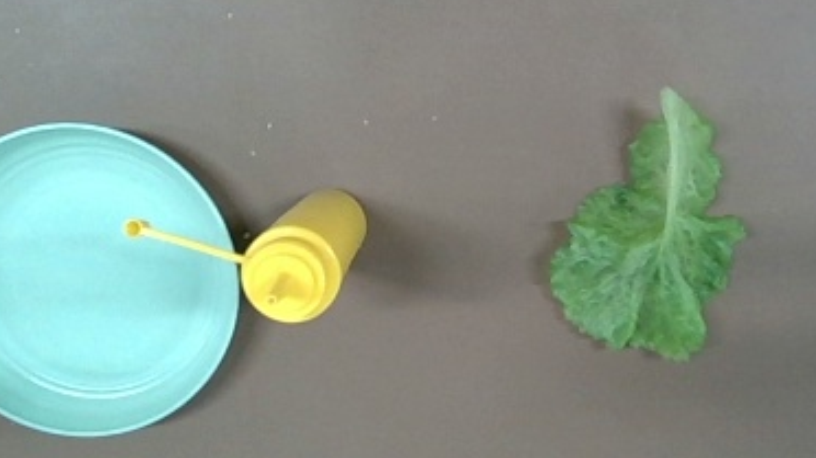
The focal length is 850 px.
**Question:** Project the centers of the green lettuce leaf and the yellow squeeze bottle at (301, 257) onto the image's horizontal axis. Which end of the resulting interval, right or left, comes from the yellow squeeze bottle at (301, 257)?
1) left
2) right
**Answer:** 1)

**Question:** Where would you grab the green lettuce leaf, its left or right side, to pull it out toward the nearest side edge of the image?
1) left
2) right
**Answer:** 2)

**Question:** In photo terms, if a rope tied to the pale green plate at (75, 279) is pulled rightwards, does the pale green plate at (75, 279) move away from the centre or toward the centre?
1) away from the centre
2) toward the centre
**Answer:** 2)

